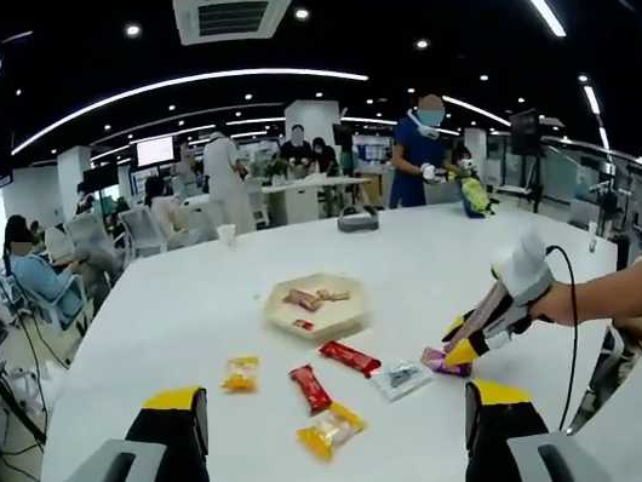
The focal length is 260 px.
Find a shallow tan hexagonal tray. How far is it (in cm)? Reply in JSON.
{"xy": [274, 310], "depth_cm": 50.1}
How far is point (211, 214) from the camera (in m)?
2.459
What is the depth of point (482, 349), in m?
0.286
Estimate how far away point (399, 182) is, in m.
1.576
